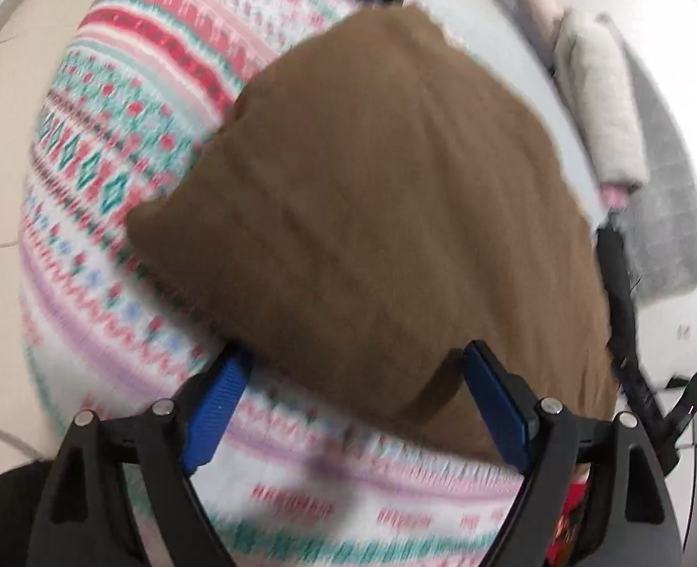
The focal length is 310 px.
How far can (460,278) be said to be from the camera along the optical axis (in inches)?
5.52

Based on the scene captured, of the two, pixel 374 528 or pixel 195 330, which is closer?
pixel 195 330

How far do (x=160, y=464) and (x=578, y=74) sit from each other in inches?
64.69

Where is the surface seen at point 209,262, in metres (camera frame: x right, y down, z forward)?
(-0.044, -0.006, 0.090)

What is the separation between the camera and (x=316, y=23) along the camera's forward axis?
0.173 m

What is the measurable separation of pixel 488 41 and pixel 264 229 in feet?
2.463

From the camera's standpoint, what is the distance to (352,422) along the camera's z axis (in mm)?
139

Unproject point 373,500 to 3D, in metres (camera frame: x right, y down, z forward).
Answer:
(0.012, 0.121, 0.138)

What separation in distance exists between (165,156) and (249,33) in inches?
4.29

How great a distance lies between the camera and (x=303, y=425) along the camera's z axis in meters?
0.126

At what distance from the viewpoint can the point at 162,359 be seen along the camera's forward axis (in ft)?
0.310

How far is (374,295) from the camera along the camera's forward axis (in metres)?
0.114

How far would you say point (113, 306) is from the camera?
0.085 m

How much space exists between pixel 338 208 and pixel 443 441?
130mm

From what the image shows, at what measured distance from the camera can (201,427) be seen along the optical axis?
0.070 metres

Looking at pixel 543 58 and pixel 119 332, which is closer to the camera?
pixel 119 332

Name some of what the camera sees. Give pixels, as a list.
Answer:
- large brown garment (384,199)
- patterned bedspread (119,114)
